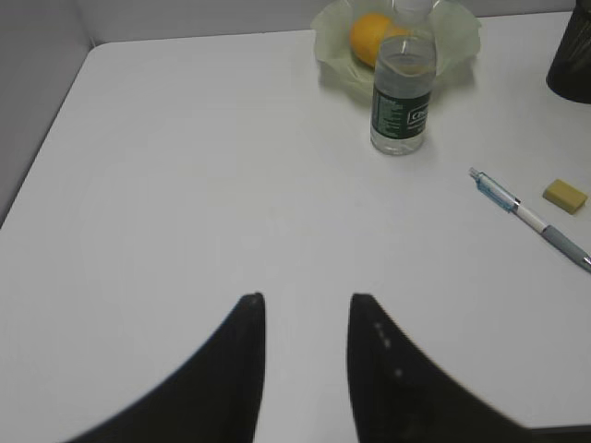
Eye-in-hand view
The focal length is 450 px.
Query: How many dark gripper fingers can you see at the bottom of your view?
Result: There are two gripper fingers.
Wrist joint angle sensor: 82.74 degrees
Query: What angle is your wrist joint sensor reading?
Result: The wrist joint sensor reads 82.74 degrees.
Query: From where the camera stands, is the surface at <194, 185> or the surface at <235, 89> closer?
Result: surface at <194, 185>
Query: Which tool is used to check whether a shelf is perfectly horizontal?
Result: A spirit level
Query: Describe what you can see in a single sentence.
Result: Two dark gripper fingers reach over a white table holding a clear bottle with a green label, a pale bowl of orange fruit, a pen, a small yellowish block and part of a black object.
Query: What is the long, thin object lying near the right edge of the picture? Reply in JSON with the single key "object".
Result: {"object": "pen"}
